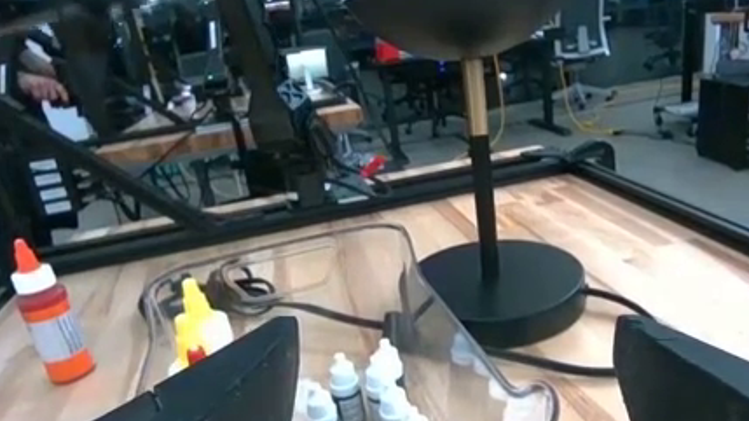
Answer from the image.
Question: Roughly how long would you say the orange-capped bottle at [41, 294] is?
Answer: 121 millimetres

